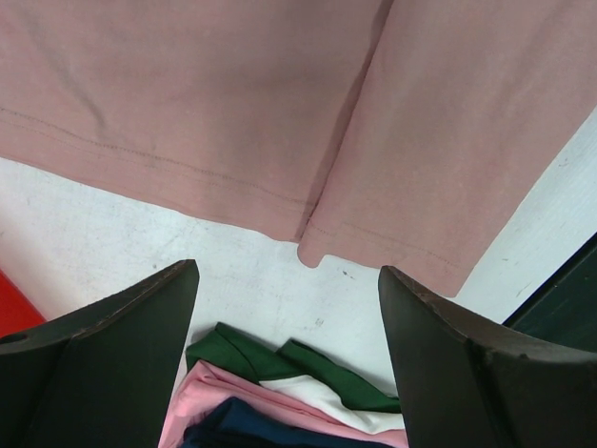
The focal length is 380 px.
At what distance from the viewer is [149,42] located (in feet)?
0.609

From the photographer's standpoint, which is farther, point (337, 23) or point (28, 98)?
point (28, 98)

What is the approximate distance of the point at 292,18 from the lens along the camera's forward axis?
0.178 meters

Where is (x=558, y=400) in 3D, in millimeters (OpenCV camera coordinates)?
(35, 24, 49)

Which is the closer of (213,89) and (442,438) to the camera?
(442,438)

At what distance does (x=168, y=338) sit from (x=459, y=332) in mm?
87

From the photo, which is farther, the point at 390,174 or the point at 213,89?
the point at 390,174

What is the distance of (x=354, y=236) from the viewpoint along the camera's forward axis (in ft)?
0.811

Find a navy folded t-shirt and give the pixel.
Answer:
[234, 433]

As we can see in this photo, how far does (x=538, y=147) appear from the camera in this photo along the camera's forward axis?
8.53 inches

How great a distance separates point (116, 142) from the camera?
0.214 meters

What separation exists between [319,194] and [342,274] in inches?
2.74

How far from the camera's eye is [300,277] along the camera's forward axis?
10.65 inches

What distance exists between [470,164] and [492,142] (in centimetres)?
1.7

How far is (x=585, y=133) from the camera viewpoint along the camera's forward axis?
0.213 metres

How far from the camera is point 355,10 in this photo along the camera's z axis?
0.579 ft

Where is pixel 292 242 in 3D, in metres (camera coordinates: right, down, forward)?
(-0.004, 0.012, 0.251)

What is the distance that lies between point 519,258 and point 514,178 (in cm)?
6.7
